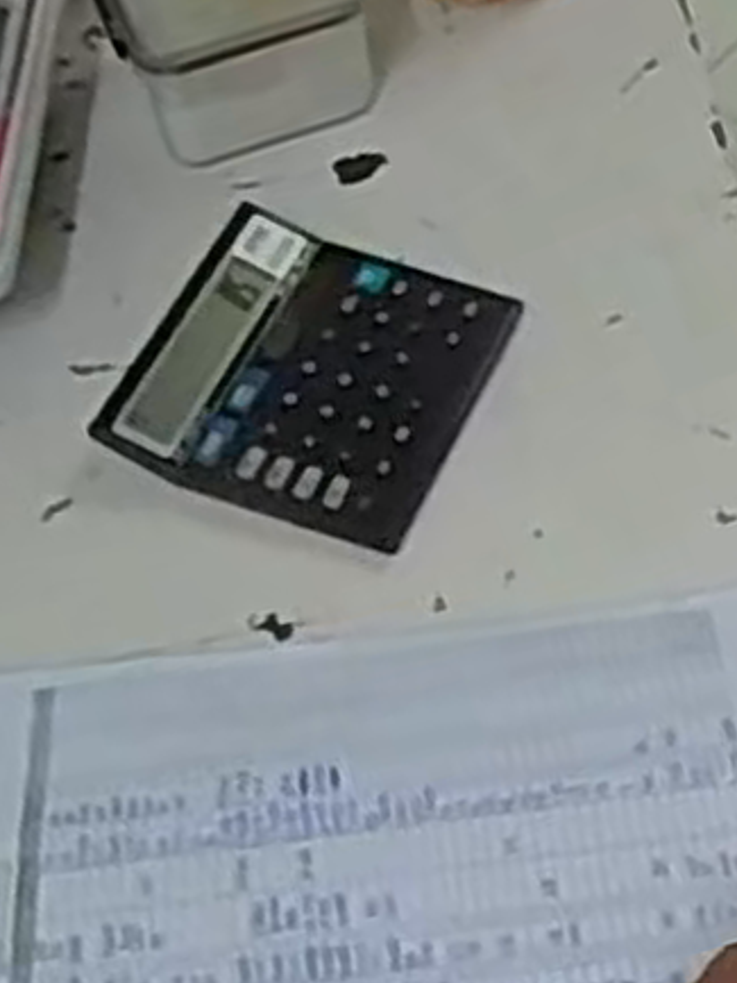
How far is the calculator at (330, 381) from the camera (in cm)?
67.2
